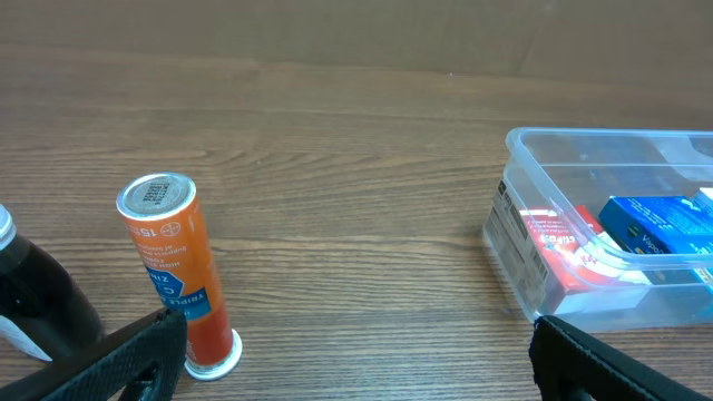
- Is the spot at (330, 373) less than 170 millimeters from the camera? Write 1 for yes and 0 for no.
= 0
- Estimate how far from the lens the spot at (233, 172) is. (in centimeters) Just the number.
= 35.7
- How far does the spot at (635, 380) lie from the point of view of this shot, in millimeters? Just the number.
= 62
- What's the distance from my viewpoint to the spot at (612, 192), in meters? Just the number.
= 0.331
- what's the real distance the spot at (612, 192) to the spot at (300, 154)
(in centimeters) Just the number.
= 30.6
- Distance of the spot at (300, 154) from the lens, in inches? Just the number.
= 15.4
